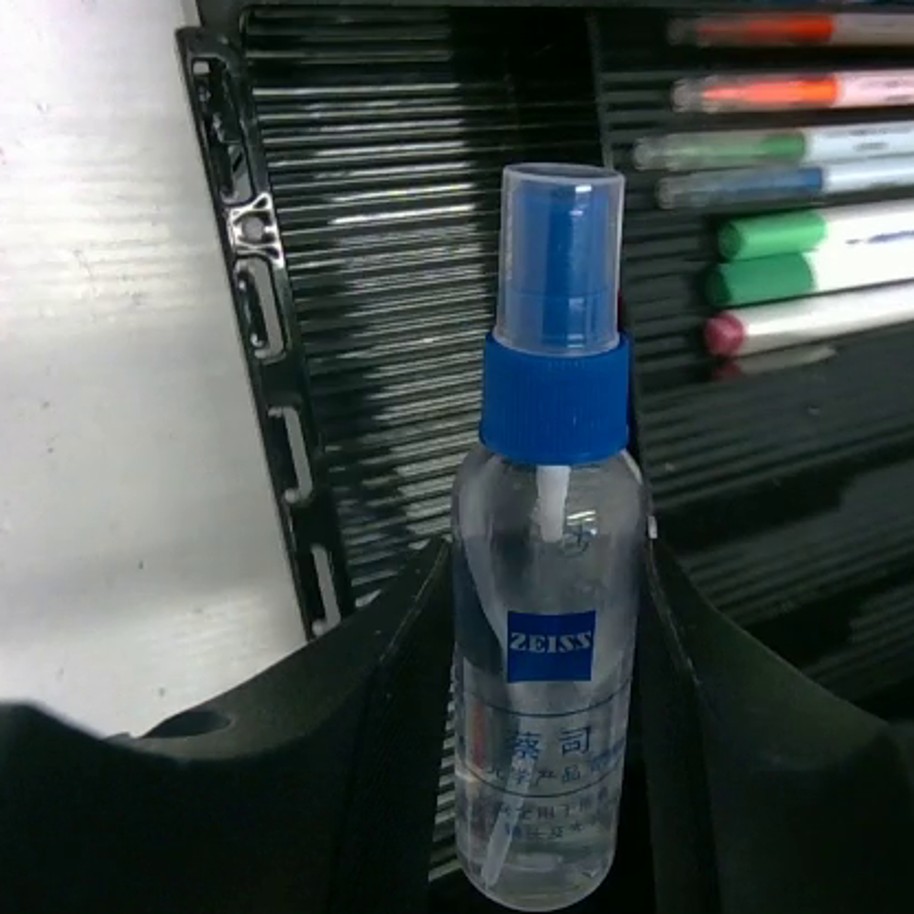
I'm wondering whether the blue-capped bottle @ (545, 499) is less wide than 0.48 inches.

no

Tell me the distance from the viewpoint to the orange highlighter @ (717, 93). Report lengths in inches. Use a full sentence.

The distance between the camera and the orange highlighter @ (717, 93) comes out to 9 inches.

